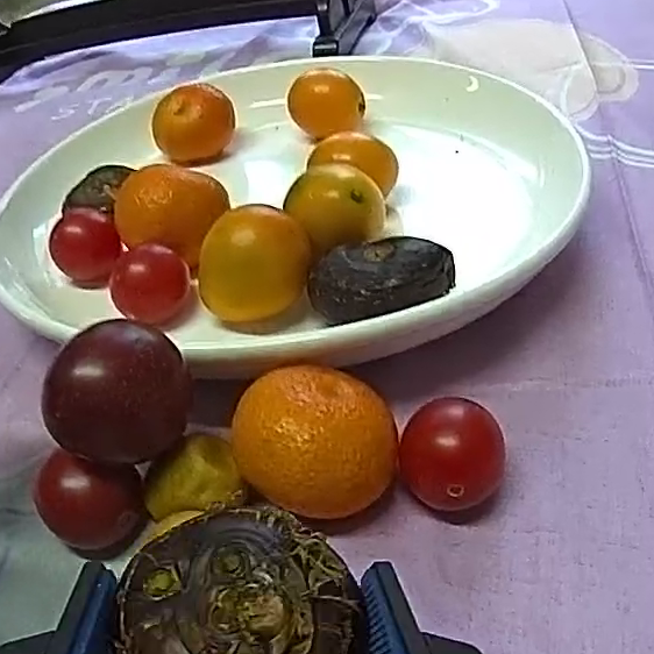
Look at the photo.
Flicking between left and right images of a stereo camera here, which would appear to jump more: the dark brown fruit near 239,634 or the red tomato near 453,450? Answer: The dark brown fruit
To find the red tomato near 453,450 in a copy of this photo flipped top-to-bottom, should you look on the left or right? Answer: Right
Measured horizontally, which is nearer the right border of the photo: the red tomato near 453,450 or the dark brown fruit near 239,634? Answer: The red tomato
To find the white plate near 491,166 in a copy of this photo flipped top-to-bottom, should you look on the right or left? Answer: Right
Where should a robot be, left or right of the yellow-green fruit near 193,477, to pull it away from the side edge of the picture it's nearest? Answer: Right
